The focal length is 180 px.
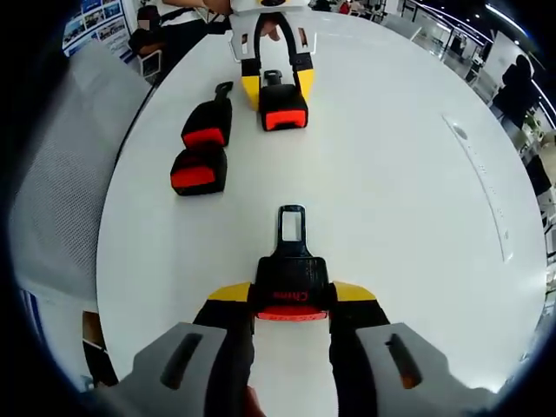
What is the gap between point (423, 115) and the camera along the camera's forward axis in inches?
9.17

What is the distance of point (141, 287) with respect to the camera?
0.131 metres

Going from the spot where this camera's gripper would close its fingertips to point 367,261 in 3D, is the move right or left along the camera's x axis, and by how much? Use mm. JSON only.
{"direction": "right", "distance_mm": 68}

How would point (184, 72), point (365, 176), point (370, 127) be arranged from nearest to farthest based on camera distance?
point (365, 176)
point (370, 127)
point (184, 72)

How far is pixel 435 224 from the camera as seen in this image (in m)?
0.153

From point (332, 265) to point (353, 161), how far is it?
111mm

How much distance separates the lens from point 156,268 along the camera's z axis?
0.459 ft

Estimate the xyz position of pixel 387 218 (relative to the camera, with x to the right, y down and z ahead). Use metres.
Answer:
(0.100, 0.010, 0.157)

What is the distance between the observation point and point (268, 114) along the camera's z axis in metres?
0.175

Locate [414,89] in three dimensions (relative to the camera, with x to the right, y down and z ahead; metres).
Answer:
(0.304, -0.277, 0.278)

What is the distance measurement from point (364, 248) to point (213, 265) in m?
0.130

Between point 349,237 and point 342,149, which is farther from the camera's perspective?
point 342,149

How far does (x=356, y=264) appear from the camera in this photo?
14.2 centimetres

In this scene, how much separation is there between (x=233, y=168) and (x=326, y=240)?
0.114 m

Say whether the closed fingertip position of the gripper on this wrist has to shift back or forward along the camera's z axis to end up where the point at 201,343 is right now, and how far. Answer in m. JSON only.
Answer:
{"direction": "back", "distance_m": 0.076}

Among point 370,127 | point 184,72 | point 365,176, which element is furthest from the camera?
point 184,72

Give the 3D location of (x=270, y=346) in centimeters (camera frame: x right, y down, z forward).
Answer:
(-1.1, 11.0, 11.6)

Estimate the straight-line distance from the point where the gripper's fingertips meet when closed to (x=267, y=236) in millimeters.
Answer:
50

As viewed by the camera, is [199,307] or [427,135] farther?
[427,135]

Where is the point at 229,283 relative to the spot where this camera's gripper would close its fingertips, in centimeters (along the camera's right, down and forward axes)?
(-4.8, 0.0, 1.2)

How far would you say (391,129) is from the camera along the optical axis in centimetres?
20.8

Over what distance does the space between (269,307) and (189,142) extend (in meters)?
0.172

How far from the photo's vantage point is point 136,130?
22.5cm

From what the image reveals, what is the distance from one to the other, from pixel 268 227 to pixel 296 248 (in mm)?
32

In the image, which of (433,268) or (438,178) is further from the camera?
(438,178)

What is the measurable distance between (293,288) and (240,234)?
2.63 inches

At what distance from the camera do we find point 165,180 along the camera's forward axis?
179 mm
